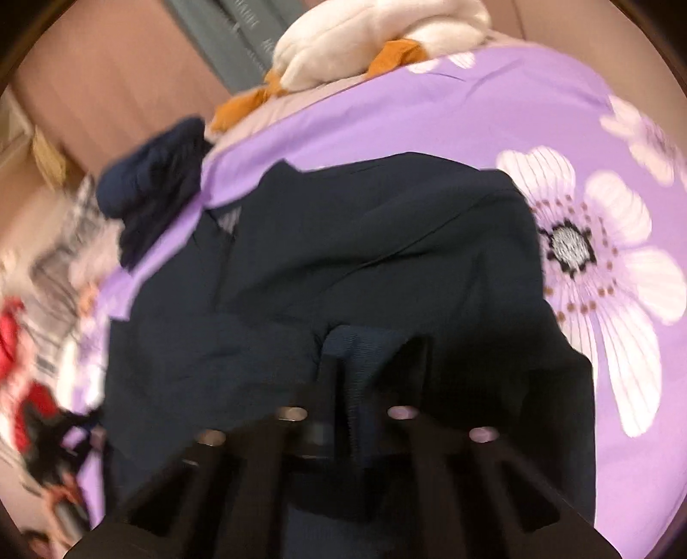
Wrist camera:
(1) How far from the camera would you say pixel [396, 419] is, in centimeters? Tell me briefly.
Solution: Looking through the camera, pixel [396, 419] is about 7.2cm away.
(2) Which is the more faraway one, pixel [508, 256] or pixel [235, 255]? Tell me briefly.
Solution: Of pixel [508, 256] and pixel [235, 255], the more remote from the camera is pixel [235, 255].
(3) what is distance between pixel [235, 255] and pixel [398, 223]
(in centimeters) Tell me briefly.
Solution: Measured in 3D, the distance from pixel [235, 255] to pixel [398, 223] is 21.4cm.
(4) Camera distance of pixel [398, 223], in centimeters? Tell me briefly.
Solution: The depth of pixel [398, 223] is 15.0cm.
